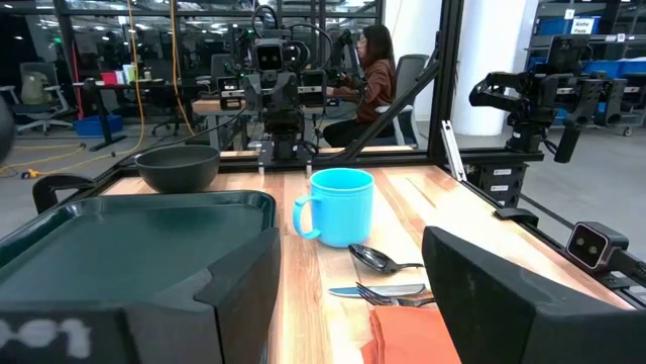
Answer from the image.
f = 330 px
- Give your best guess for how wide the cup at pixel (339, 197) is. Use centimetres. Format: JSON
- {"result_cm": 10.4}
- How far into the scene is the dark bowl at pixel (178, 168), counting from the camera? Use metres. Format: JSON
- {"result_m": 0.547}
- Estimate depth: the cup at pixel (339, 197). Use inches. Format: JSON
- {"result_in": 16.0}
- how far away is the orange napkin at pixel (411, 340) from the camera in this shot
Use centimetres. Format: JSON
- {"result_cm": 27.7}
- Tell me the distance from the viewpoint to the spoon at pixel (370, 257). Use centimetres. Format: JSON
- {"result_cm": 39.3}
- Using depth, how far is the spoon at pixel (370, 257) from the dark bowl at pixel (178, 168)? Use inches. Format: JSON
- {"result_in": 14.1}
